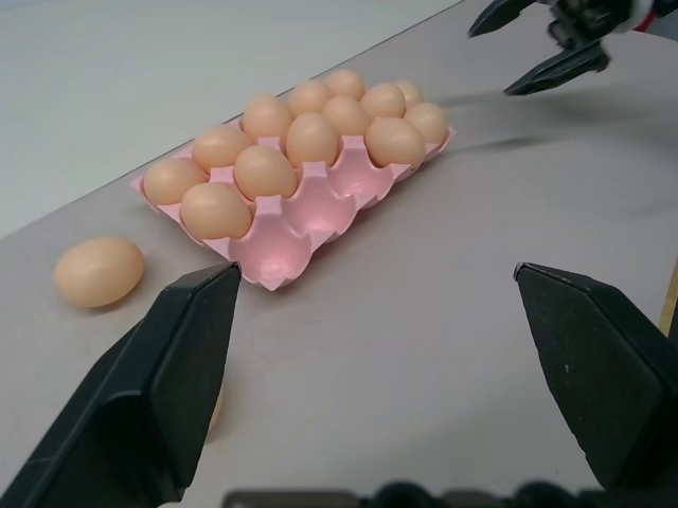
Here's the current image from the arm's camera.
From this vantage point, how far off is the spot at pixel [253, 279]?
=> Around 25.1 centimetres.
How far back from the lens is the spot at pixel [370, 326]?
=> Around 25.2 centimetres.
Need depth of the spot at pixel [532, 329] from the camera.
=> Around 9.7 centimetres.
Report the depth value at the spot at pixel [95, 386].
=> Around 6.0 centimetres.
